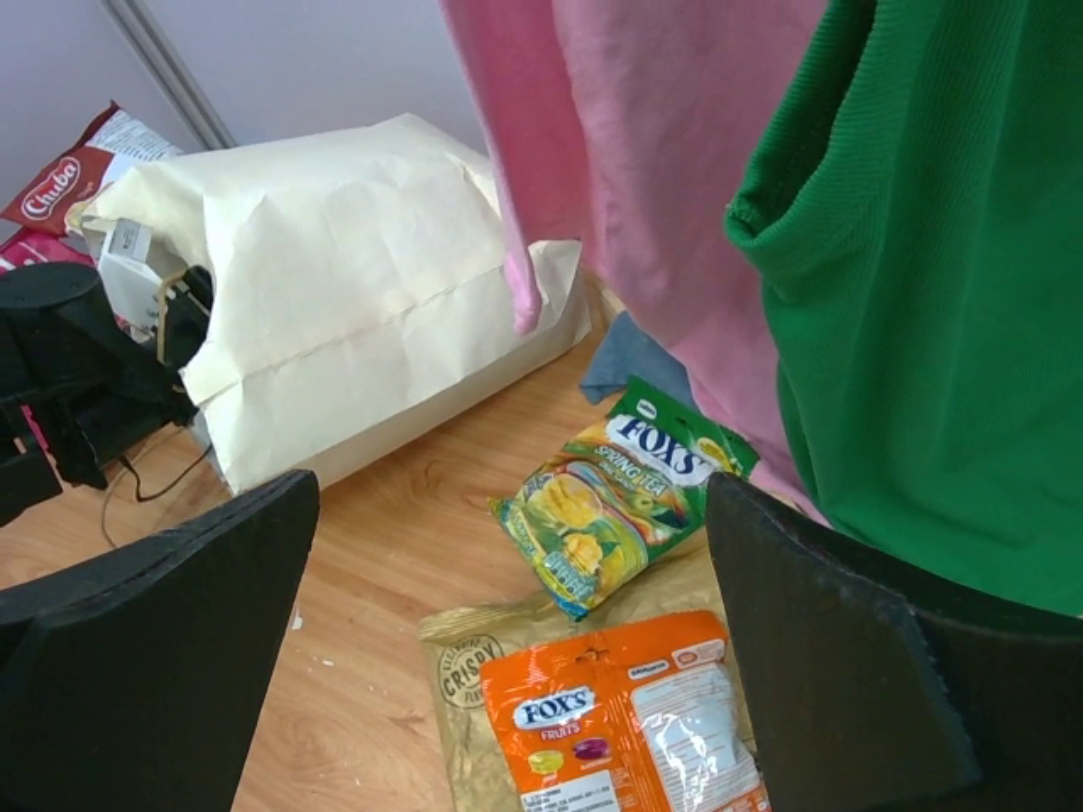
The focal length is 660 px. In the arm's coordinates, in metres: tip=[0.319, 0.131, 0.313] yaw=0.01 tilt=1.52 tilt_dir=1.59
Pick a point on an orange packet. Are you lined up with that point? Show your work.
Orange packet: pixel (615, 719)
Spot straight below the gripper: (610, 717)
Offset right in the picture ≈ 0.002 m
Offset up in the picture ≈ -0.001 m
Picture right, in the arm's axes = (cos(yaw), sin(yaw)) = (cos(0.01), sin(0.01)) = (1.000, 0.010)
Picture up, in the arm's axes = (-sin(yaw), cos(yaw)) = (-0.010, 1.000)
Move = offset right * picture right + offset up * picture up = 0.002 * (1.000, 0.010) + (-0.001) * (-0.010, 1.000) = (0.002, -0.001) m
New position = tip + move = (0.319, 0.131) + (0.002, -0.001) = (0.321, 0.130) m
Length of the move = sqrt(0.002^2 + (-0.001)^2) = 0.002 m
Lined up (within 0.02 m)? 0.002 < 0.02, so yes
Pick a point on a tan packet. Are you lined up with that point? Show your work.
Tan packet: pixel (461, 638)
Spot straight below the gripper: (610, 717)
Offset right in the picture ≈ -0.092 m
Offset up in the picture ≈ 0.056 m
Picture right, in the arm's axes = (cos(yaw), sin(yaw)) = (cos(0.01), sin(0.01)) = (1.000, 0.010)
Picture up, in the arm's axes = (-sin(yaw), cos(yaw)) = (-0.010, 1.000)
Move = offset right * picture right + offset up * picture up = -0.092 * (1.000, 0.010) + 0.056 * (-0.010, 1.000) = (-0.093, 0.055) m
New position = tip + move = (0.319, 0.131) + (-0.093, 0.055) = (0.226, 0.186) m
Length of the move = sqrt((-0.093)^2 + 0.055^2) = 0.108 m
Lined up (within 0.02 m)? 0.108 >= 0.02, so no
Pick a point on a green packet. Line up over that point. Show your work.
Green packet: pixel (618, 498)
Spot straight below the gripper: (610, 717)
Offset right in the picture ≈ 0.013 m
Offset up in the picture ≈ 0.132 m
Picture right, in the arm's axes = (cos(yaw), sin(yaw)) = (cos(0.01), sin(0.01)) = (1.000, 0.010)
Picture up, in the arm's axes = (-sin(yaw), cos(yaw)) = (-0.010, 1.000)
Move = offset right * picture right + offset up * picture up = 0.013 * (1.000, 0.010) + 0.132 * (-0.010, 1.000) = (0.012, 0.132) m
New position = tip + move = (0.319, 0.131) + (0.012, 0.132) = (0.331, 0.263) m
Length of the move = sqrt(0.012^2 + 0.132^2) = 0.133 m
Already lined up (within 0.02 m)? 0.133 >= 0.02, so no
